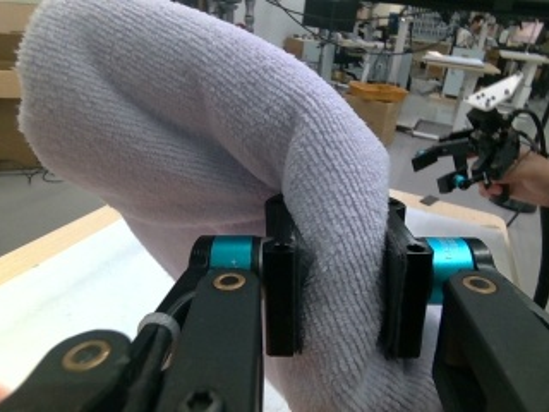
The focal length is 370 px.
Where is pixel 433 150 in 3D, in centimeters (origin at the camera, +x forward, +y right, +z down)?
(53.7, 23.5, -8.2)

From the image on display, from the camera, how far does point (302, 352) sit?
0.274 feet

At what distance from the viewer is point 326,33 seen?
364.1 cm

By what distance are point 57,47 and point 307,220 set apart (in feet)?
0.241

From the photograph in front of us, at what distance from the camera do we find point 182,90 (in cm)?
9.2

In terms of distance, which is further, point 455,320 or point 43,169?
point 43,169

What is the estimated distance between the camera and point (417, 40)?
3604mm

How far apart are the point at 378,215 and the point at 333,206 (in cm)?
1.1

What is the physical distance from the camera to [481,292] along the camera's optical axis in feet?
0.219

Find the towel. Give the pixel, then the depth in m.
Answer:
[191, 129], 0.098 m

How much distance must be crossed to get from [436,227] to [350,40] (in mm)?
3610

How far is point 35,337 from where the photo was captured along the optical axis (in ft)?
1.100

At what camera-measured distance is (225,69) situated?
0.089 metres

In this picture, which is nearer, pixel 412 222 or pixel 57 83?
pixel 57 83

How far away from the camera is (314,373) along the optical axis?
0.270 ft

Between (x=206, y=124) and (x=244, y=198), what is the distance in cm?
2.4

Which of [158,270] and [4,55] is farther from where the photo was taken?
[4,55]

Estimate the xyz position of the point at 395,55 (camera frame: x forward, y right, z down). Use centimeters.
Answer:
(350.2, 116.3, -144.2)
